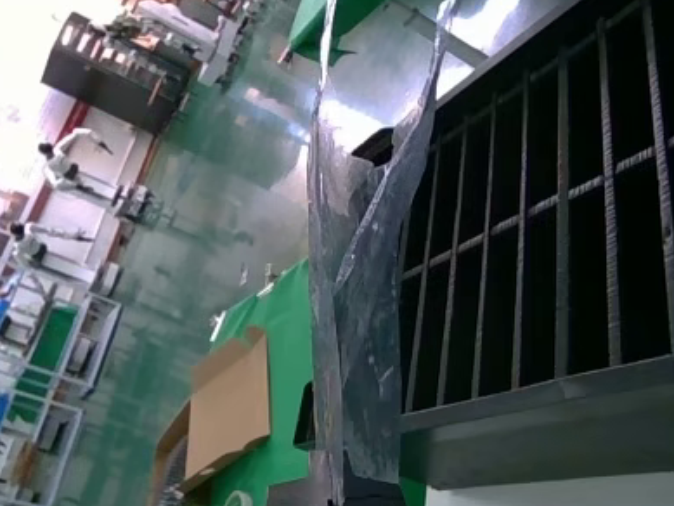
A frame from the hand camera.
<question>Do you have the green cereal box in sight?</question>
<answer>no</answer>
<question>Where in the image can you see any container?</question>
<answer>x=621, y=409</answer>
